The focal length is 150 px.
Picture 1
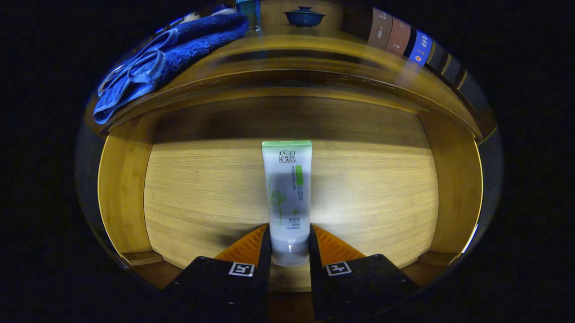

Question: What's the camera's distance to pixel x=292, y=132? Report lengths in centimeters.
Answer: 17.8

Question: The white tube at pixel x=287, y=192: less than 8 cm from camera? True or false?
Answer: False

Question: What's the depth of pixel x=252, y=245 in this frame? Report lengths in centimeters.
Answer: 10.3

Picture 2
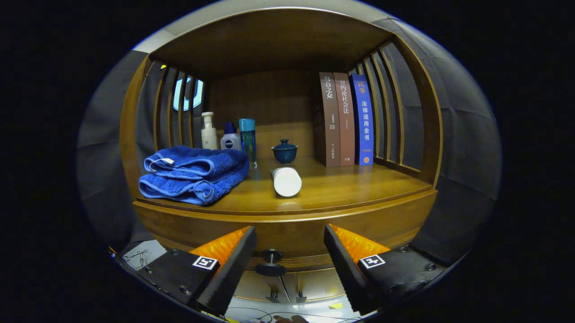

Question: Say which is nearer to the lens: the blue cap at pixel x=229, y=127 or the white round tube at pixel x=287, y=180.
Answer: white round tube

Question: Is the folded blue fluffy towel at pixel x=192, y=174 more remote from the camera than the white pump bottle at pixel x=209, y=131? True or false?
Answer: False

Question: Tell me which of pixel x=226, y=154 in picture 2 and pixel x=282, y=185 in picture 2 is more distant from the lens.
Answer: pixel x=226, y=154 in picture 2

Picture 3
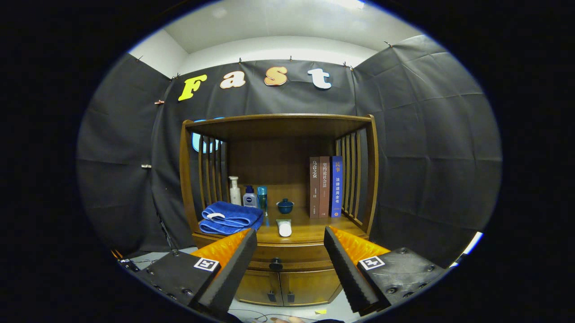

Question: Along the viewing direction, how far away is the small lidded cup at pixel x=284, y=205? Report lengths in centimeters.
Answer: 58.0

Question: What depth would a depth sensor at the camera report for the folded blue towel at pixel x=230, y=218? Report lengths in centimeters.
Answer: 40.1

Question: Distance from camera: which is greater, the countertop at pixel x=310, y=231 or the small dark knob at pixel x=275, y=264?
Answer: countertop

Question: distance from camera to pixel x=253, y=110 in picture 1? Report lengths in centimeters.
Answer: 18.6

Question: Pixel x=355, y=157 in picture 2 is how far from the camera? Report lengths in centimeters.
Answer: 33.3

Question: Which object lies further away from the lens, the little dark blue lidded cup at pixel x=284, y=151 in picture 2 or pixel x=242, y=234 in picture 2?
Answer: little dark blue lidded cup at pixel x=284, y=151 in picture 2

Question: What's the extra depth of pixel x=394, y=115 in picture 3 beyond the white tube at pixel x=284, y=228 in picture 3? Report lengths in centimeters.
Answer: 37.9

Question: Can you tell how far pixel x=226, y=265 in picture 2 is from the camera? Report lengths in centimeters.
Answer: 6.5

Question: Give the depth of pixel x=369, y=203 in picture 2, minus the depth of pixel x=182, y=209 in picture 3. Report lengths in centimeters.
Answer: -87.1

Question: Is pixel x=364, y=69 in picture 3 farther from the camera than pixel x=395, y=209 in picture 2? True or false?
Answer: True

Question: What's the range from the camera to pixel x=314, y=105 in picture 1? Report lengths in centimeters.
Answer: 18.9

